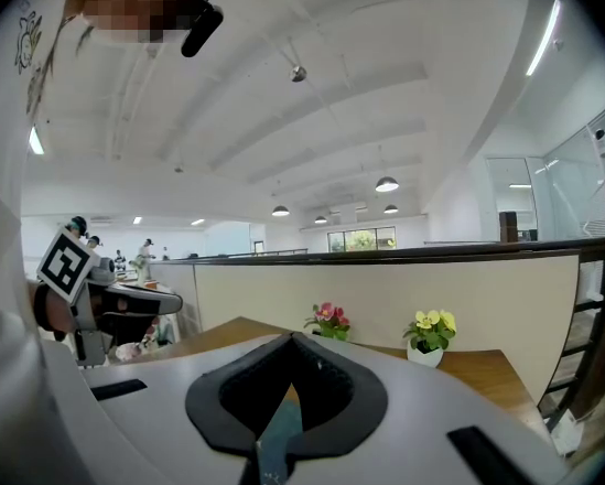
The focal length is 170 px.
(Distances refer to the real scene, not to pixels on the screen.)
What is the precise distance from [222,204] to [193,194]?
0.884m

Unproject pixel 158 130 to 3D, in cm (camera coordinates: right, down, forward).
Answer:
(-276.4, -224.7, 226.1)

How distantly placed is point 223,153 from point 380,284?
4496 millimetres

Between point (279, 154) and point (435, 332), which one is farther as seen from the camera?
point (279, 154)

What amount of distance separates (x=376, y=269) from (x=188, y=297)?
1.314m

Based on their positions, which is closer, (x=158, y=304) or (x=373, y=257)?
(x=158, y=304)

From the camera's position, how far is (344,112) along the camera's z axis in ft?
9.217

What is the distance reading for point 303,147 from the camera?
384.4 cm

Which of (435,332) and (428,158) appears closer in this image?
(435,332)

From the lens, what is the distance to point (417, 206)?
4714 millimetres

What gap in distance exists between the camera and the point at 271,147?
12.231 feet

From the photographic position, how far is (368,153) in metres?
3.859

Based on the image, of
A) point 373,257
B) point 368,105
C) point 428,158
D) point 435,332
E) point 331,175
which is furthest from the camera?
point 331,175

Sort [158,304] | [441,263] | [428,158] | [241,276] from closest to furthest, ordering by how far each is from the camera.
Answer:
[158,304]
[441,263]
[241,276]
[428,158]

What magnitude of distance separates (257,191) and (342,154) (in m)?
2.972

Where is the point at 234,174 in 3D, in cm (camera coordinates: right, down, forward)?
(-199.1, -202.7, 452.9)

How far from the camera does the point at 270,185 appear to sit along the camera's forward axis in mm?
5364

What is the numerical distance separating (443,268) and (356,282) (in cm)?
23.9

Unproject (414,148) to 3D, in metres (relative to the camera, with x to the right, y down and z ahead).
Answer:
(2.713, -2.283, 3.349)

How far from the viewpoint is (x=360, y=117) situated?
289.6cm

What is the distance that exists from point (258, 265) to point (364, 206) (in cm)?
547.3

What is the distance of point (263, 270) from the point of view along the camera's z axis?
0.664 metres

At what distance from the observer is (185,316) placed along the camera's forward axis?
116.2 cm
